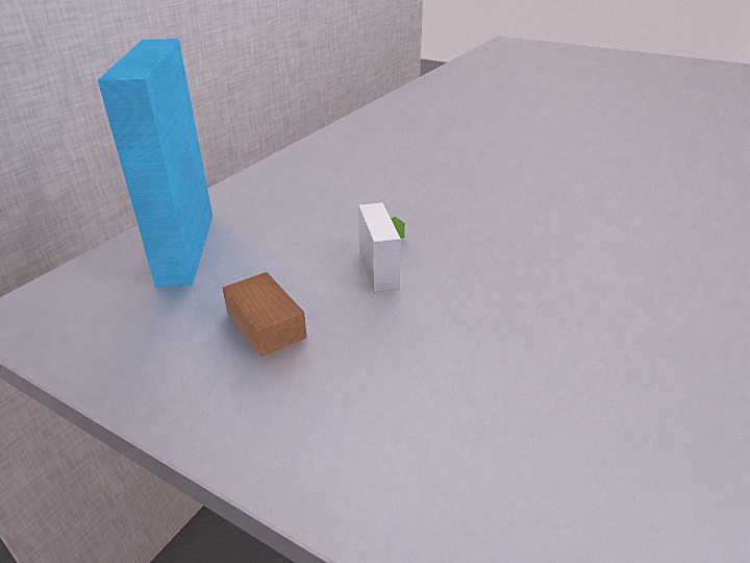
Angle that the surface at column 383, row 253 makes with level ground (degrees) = 90
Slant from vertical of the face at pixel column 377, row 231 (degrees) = 89
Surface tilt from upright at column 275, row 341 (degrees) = 0
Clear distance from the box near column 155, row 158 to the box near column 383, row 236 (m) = 0.180
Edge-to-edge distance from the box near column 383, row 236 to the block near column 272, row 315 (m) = 0.092
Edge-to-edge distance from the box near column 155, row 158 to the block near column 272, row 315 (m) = 0.067
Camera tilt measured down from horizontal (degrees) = 35
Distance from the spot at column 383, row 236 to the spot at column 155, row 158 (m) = 0.224
